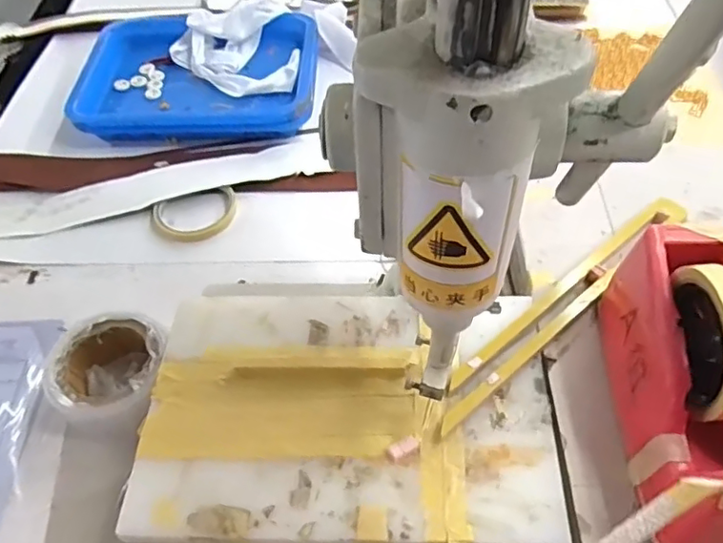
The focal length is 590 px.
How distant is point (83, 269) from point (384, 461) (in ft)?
1.241

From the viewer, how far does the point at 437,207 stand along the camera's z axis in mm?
252

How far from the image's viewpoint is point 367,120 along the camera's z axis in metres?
0.247

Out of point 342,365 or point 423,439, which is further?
point 342,365

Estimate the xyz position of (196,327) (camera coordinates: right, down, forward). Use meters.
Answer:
(-0.132, 0.046, 0.471)

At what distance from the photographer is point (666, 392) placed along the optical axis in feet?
1.161

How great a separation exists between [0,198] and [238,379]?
38.1 centimetres

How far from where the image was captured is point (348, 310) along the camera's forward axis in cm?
48.3

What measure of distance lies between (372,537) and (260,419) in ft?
0.395

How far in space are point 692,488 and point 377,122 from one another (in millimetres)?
190

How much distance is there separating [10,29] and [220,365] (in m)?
0.666

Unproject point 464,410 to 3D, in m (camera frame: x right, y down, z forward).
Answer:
(0.074, 0.100, 0.411)

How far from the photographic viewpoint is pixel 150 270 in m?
0.596

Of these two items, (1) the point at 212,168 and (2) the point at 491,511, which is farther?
(1) the point at 212,168

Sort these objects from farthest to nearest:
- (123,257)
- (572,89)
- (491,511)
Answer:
(123,257), (491,511), (572,89)

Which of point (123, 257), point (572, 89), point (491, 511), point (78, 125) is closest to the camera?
point (572, 89)

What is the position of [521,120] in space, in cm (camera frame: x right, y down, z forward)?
(5.8, -5.4, 21.7)

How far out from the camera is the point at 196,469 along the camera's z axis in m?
0.402

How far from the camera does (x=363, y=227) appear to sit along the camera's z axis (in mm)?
296

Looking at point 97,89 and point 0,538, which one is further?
point 97,89

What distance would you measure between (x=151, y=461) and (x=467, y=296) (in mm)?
259

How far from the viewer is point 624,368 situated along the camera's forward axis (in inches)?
15.98

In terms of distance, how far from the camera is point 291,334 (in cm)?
47.1
